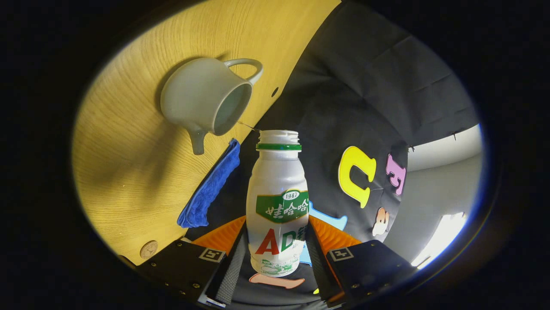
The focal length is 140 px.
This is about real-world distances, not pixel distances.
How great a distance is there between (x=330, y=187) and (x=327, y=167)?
104mm

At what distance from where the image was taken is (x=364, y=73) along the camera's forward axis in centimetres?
59.9

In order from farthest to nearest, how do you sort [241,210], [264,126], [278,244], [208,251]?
[264,126]
[241,210]
[278,244]
[208,251]

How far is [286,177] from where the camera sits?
10.1 centimetres

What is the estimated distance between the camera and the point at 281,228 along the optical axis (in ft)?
0.316

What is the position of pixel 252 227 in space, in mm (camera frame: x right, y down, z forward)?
(-21, 69, 105)

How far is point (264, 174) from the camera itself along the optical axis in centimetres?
10.3

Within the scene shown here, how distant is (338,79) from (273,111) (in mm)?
463

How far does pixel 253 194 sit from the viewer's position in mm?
102

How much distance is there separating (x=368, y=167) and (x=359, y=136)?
212 millimetres

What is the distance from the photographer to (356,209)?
0.577 meters

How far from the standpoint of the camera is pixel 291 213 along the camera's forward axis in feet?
0.322

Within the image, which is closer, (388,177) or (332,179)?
(332,179)

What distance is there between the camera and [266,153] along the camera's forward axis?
0.344ft

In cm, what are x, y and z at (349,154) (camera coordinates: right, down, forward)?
(38.4, -2.4, 64.5)

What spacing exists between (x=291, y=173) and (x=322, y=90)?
721 mm

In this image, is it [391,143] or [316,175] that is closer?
[316,175]

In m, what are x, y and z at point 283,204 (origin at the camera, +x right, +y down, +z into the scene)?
(0.006, 0.038, 0.095)

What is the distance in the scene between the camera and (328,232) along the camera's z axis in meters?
0.096

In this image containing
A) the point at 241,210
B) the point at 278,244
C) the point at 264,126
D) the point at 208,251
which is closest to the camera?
the point at 208,251

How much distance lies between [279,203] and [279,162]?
0.113 ft

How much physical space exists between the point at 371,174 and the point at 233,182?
2.475 feet

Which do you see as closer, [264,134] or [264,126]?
[264,134]
